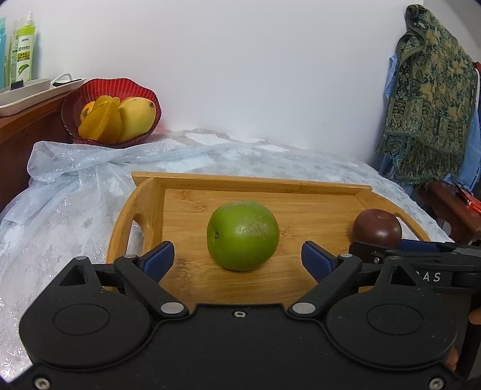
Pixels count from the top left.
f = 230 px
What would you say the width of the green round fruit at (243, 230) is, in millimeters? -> It's about 58 millimeters across.
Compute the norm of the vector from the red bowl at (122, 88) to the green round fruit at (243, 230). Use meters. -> About 0.474 meters.
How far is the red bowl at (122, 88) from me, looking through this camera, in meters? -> 0.439 meters or so.
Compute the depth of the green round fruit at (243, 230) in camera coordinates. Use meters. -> 0.163 meters from the camera.
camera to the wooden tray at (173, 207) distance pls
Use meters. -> Close to 0.242 meters.
